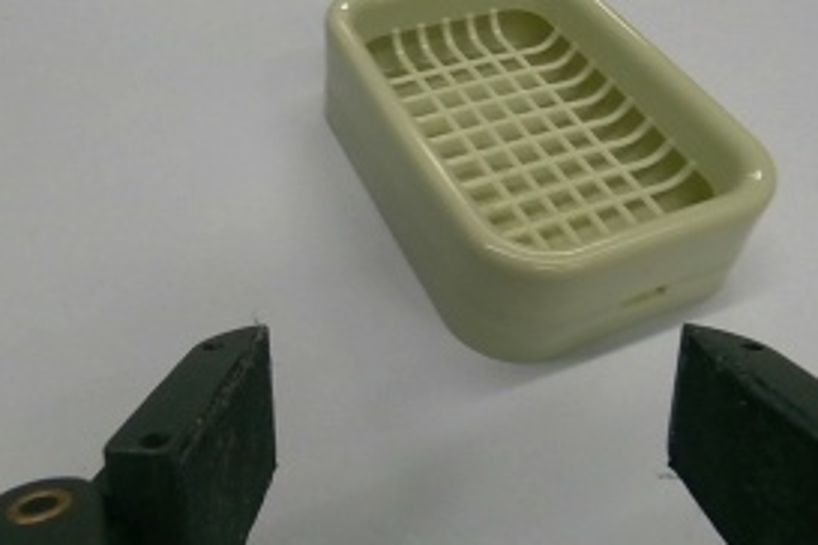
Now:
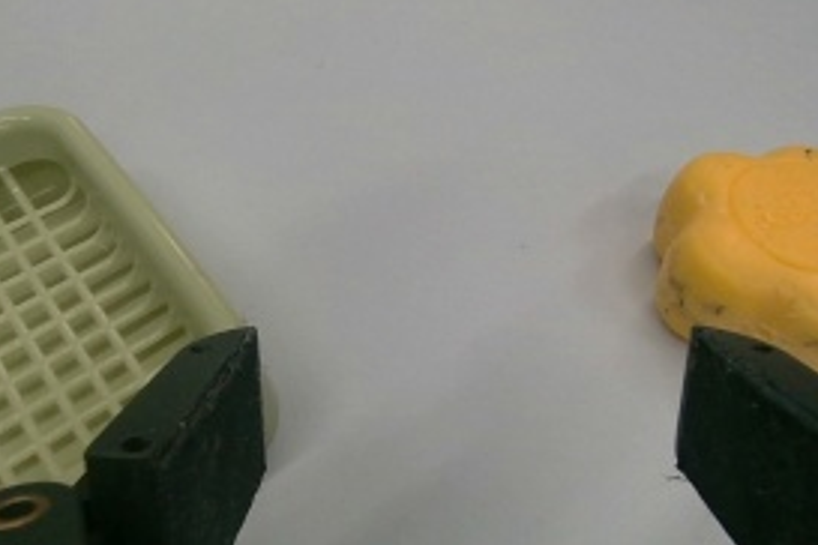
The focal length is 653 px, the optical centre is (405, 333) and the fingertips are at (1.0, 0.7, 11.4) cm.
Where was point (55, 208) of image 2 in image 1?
[533, 52]
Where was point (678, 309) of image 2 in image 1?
out of view
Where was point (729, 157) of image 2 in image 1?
out of view
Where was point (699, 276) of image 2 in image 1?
out of view
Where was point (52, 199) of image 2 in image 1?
[528, 45]
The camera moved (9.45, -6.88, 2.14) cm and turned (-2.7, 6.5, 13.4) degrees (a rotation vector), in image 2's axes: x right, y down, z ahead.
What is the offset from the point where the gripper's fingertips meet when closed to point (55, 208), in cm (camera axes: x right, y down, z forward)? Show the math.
In image 1: (533, 52)
Lens distortion: small
With the camera's turn undone = (533, 52) rotated by (2.7, -6.5, -13.4) degrees = (387, 4)
Parallax in x = 387 - 55 = 332 px
Pixels from centre = 387 - 405 = -18 px
Depth = (focal length * move right - pixels from centre * move ahead) / parallax = (653 * 9.45 - (-18) * 2.14) / 332 = (6170.85 - (-38.52)) / 332 = 6209.37 / 332 = 18.7 cm
Right of the camera = (x - centre x) * depth / focal length = (55 - 405) * 18.7 / 653 = -10.0 cm
Down from the camera = (y - centre y) * depth / focal length = (208 - 333) * 18.7 / 653 = -3.6 cm
From the fingertips = (right, down, depth) - fingertips = (-10.0, -3.6, 18.7) - (1.0, 0.7, 11.4) = (-11.0, -4.3, 7.3) cm
Would closing now pinch that exact spot? no
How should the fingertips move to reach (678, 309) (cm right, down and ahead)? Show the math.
In image 1: out of view, so can't triangulate
Depth ~ 17.1 cm
Right of the camera = (x - centre x) * depth / focal length = (678 - 405) * 17.1 / 653 = 7.1 cm
Down from the camera = (y - centre y) * depth / focal length = (309 - 333) * 17.1 / 653 = -0.6 cm
From the fingertips = (right, down, depth) - fingertips = (7.1, -0.6, 17.1) - (1.0, 0.7, 11.4) = (6.1, -1.3, 5.7) cm
Would closing now pinch that exact spot? no
